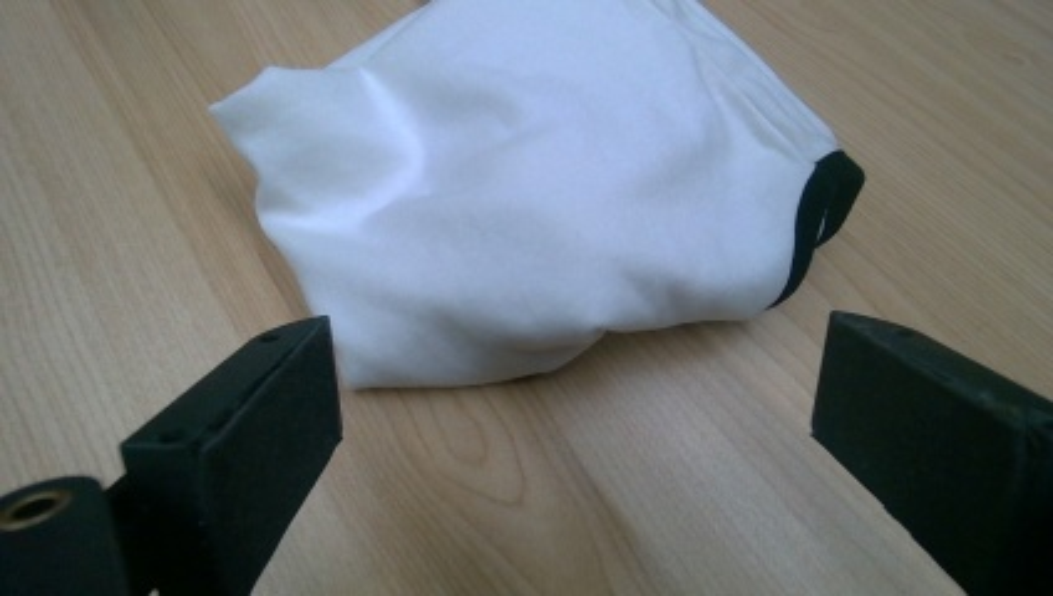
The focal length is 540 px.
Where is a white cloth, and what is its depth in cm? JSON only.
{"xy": [535, 167], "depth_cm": 13.4}
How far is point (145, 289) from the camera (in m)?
0.15
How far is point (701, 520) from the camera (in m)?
0.14
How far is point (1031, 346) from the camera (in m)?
0.17
